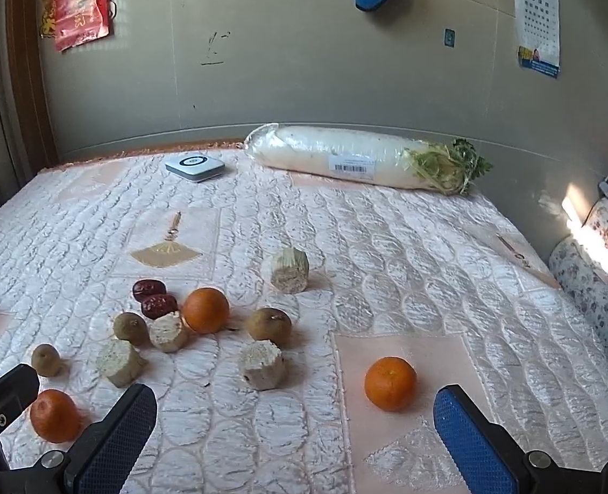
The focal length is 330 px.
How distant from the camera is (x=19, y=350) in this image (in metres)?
0.190

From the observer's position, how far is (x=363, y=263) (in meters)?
0.300

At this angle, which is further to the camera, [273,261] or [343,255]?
[343,255]

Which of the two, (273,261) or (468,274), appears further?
(468,274)

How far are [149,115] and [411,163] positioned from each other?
63.6cm

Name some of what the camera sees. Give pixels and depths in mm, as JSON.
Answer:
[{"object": "wrapped white radish", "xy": [352, 164], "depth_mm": 423}]

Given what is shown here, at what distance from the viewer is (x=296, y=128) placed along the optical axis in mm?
445

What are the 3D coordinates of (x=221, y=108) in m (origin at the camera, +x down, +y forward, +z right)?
(-0.336, 0.731, -0.190)

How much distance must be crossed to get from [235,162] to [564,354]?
1.627ft

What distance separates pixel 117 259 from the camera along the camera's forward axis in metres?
0.297

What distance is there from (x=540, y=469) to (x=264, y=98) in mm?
805

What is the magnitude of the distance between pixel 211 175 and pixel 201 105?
0.374 m

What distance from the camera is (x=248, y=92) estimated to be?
71.8 centimetres

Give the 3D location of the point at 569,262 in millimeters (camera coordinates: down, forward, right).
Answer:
(14, 998, 1045)

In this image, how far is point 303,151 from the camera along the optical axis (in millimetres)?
433

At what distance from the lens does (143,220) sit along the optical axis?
36.0 cm

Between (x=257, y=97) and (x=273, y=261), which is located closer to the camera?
(x=273, y=261)

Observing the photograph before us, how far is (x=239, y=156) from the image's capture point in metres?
0.531
